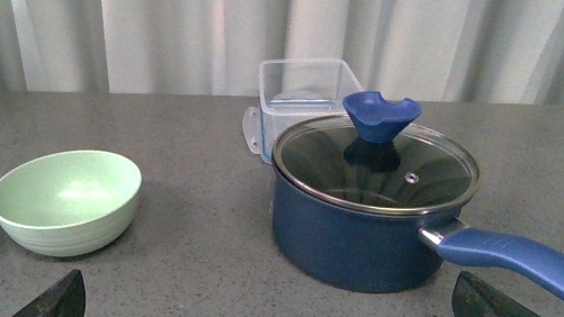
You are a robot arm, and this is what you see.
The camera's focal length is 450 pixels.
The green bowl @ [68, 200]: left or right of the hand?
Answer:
left
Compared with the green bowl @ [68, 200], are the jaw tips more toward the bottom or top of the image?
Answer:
bottom
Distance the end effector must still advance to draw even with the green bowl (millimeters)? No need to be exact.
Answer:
315
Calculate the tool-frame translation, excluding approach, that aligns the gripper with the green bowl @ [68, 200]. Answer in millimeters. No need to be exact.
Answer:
170 left, 179 down
